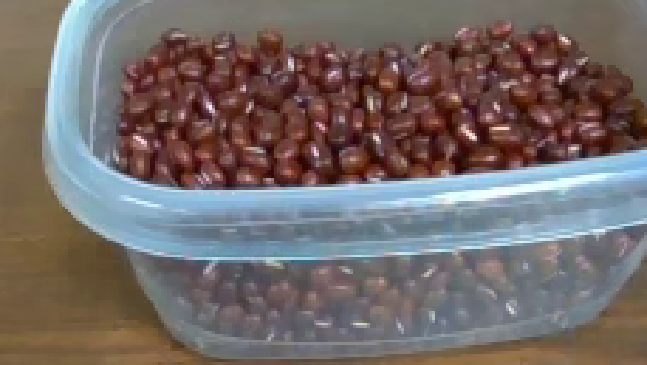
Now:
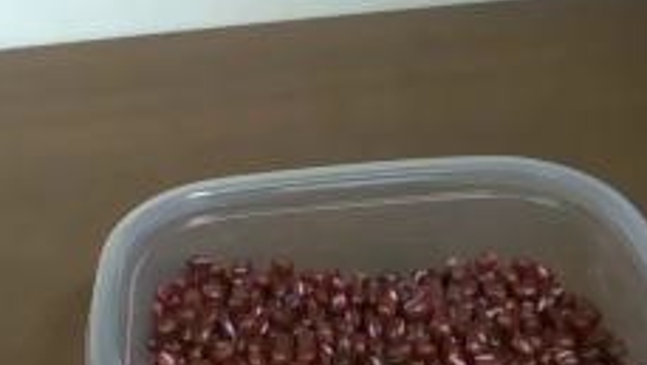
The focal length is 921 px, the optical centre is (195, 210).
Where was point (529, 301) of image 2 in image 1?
[548, 73]
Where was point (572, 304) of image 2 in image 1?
[597, 74]
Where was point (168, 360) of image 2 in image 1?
[140, 143]
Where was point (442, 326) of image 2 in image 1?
[451, 97]
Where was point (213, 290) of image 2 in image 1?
[191, 67]
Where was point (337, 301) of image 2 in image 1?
[332, 76]
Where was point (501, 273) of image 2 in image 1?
[517, 43]
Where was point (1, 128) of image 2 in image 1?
out of view
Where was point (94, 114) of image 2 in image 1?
out of view
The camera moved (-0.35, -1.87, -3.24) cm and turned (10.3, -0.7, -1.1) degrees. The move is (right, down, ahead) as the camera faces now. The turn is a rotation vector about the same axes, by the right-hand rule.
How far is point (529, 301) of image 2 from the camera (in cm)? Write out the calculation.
In image 1: (548, 73)
Lens distortion: small
Corrected for the turn = (548, 73) rotated by (-10.3, 0.7, 1.1) degrees = (558, 246)
Disparity in y = 246 − 301 = -55 px
Pixels from centre = 246 − 210 = 36 px
Depth = (focal length × move down − pixels from centre × move ahead) ÷ disparity = (921 × (-1.87) − 36 × (-3.24)) ÷ (-55) = (-1722.27 − (-116.64)) ÷ (-55) = -1605.63 ÷ (-55) = 29.2 cm
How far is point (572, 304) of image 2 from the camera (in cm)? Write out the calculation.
In image 1: (597, 74)
Lens distortion: small
Corrected for the turn = (597, 74) rotated by (-10.3, 0.7, 1.1) degrees = (608, 248)
Disparity in y = 248 − 304 = -56 px
Pixels from centre = 248 − 210 = 38 px
Depth = (focal length × move down − pixels from centre × move ahead) ÷ disparity = (921 × (-1.87) − 38 × (-3.24)) ÷ (-56) = (-1722.27 − (-123.12)) ÷ (-56) = -1599.15 ÷ (-56) = 28.6 cm
